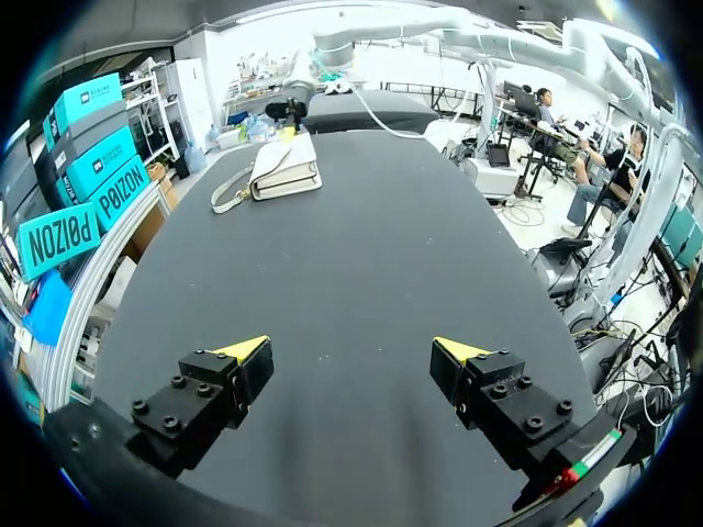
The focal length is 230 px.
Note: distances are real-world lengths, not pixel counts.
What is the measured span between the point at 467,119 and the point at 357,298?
5.66m

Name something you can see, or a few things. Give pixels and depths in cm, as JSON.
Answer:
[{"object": "bag", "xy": [287, 168], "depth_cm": 39.3}]

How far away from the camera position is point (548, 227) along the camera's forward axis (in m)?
1.51

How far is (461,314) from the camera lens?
23.3 cm

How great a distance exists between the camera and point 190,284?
0.28m

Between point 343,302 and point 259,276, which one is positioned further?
point 259,276

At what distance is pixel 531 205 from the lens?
1.72m

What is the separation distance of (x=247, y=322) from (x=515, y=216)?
209.0 centimetres

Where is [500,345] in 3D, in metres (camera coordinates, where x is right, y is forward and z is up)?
(0.160, 0.201, -0.090)

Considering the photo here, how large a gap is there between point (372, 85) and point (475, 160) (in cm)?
344.5

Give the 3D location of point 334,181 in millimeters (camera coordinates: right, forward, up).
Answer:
(-33, 442, 158)

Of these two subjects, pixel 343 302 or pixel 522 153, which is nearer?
pixel 343 302

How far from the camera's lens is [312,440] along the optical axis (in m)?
0.15

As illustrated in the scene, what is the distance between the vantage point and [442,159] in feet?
1.68

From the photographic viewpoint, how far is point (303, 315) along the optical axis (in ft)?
0.80

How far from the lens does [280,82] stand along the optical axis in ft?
11.83

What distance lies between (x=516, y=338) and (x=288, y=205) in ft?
1.31

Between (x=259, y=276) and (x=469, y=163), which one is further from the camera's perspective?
(x=469, y=163)
